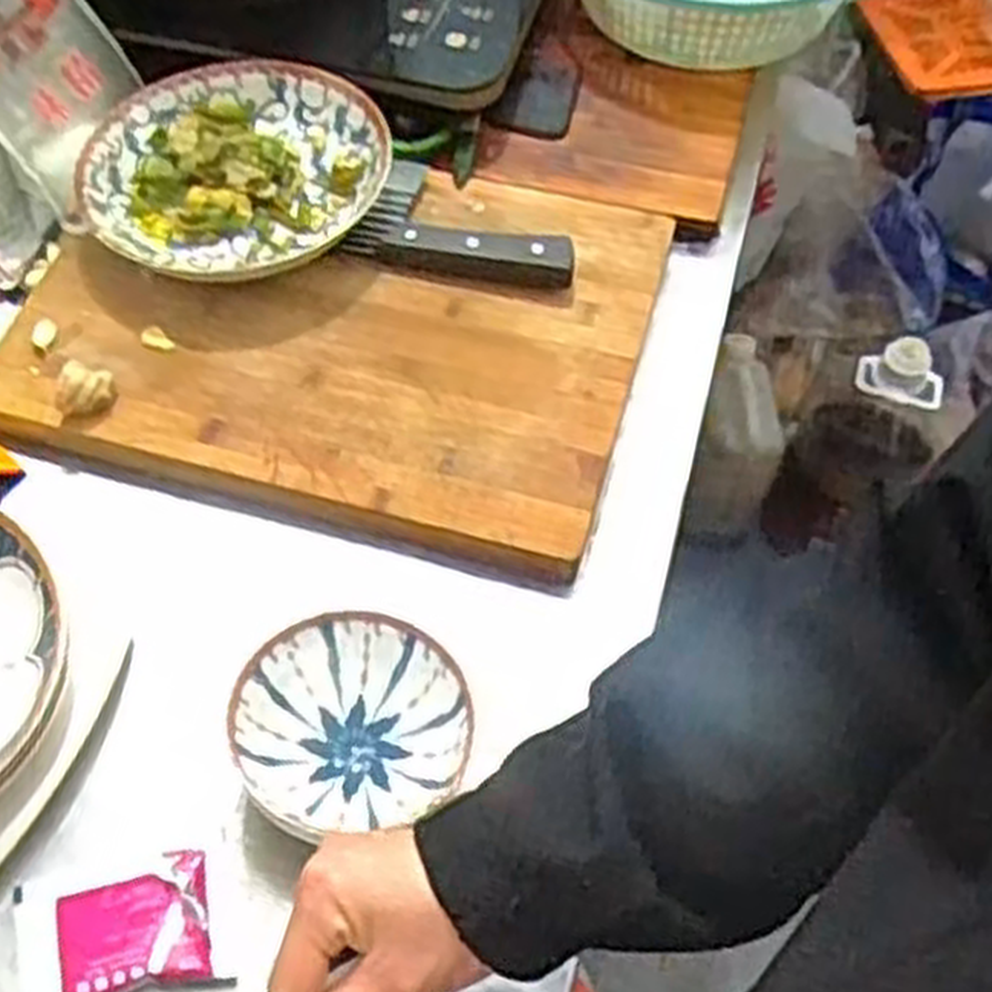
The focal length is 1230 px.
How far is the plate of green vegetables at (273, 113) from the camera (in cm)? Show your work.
Edge pixels: (75, 171), (389, 171)
Physical size ≈ 20.4 cm
Size in pixels = 389 − 75 = 314 px
Distance from the camera = focal length × physical size / size in pixels = 1230 × 20.4 / 314 = 79.9 cm
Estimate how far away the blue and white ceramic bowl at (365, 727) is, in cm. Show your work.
Edge pixels: (226, 727), (473, 727)
Physical size ≈ 11.8 cm
Size in pixels = 473 − 226 = 247 px
Distance from the camera = focal length × physical size / size in pixels = 1230 × 11.8 / 247 = 58.8 cm
